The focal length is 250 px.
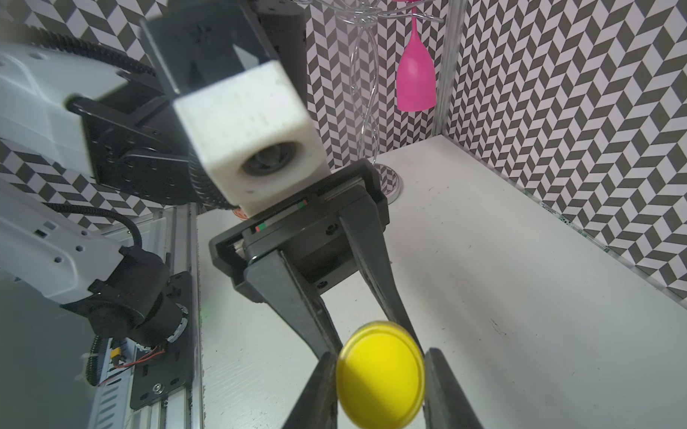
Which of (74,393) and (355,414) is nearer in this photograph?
(355,414)

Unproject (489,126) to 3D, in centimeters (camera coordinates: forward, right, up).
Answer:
(61.0, 37.3, 20.9)

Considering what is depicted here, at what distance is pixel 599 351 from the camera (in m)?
0.337

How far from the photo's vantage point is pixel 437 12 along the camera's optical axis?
0.604 meters

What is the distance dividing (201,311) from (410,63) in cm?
57.2

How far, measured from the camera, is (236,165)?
0.070 meters

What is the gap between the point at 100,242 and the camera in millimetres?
322

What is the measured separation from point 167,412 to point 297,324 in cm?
36.4

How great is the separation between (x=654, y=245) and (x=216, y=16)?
62.3cm

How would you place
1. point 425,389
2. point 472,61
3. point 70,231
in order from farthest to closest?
point 472,61
point 70,231
point 425,389

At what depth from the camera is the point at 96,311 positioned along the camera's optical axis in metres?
0.320

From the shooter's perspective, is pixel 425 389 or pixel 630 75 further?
pixel 630 75

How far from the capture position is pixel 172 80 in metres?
0.066

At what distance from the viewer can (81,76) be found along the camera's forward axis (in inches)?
6.86

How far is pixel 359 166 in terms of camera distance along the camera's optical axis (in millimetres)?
154

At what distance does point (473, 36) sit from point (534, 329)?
24.09 inches

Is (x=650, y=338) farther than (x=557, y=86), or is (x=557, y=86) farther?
(x=557, y=86)

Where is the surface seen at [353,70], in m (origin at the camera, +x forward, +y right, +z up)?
(0.587, 0.029, 0.311)

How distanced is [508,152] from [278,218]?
2.081 ft

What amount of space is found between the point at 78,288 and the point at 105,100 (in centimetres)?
23.5

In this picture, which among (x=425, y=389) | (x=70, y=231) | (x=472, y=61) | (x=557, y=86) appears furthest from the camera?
(x=472, y=61)

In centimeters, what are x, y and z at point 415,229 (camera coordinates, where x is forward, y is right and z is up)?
(53.2, 16.0, -3.2)

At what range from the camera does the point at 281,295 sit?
12.3 cm
